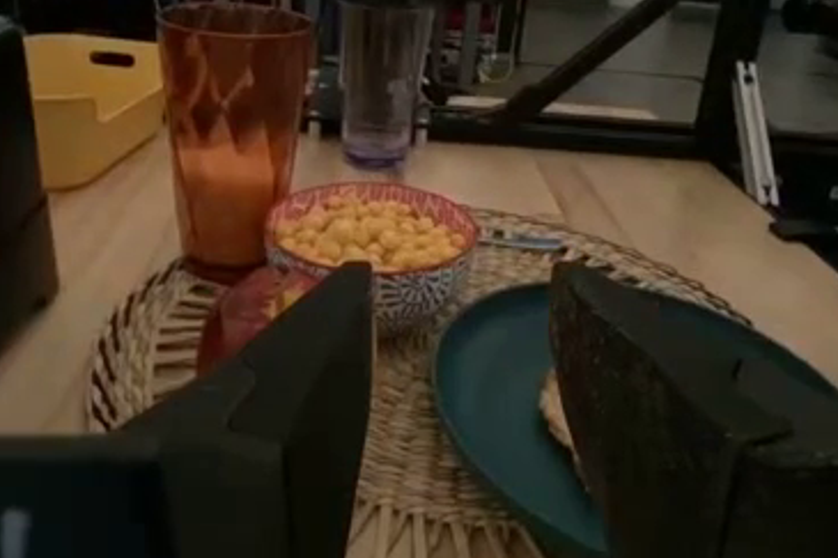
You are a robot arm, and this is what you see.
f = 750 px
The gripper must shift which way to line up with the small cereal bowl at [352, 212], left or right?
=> left
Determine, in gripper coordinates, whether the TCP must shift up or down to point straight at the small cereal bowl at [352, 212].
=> down
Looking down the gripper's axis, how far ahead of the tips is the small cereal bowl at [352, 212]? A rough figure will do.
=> about 31 cm
